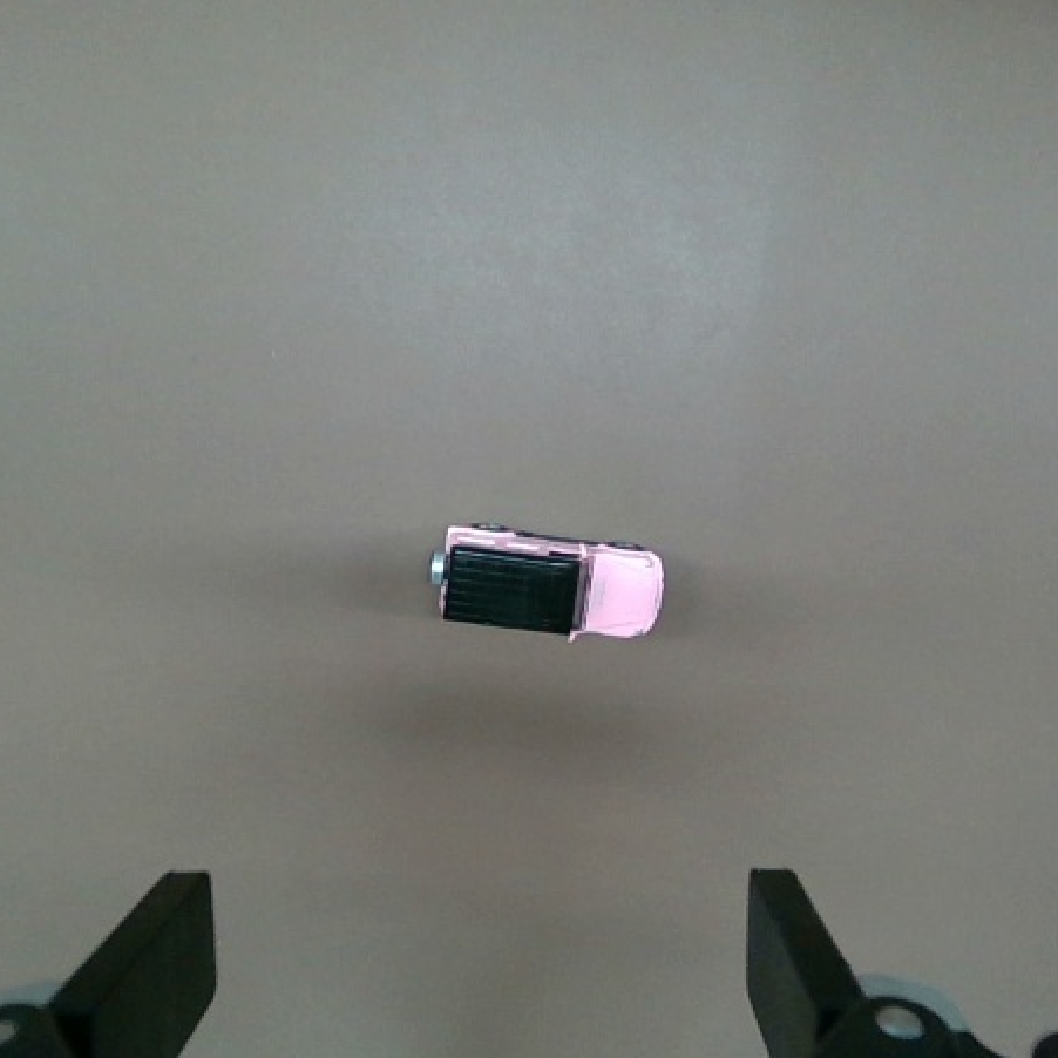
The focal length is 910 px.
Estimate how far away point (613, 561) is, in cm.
50.0
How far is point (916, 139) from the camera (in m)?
0.503
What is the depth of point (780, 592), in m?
0.542
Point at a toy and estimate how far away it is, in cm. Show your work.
Pixel: (498, 575)
Opposite edges: (430, 567), (660, 599)
Apparent size = √((660 − 430)² + (599 − 567)²) = 232 px
Physical size ≈ 12.8 cm
Distance = focal length × physical size ÷ apparent size = 910 × 12.8 ÷ 232 = 50.2 cm
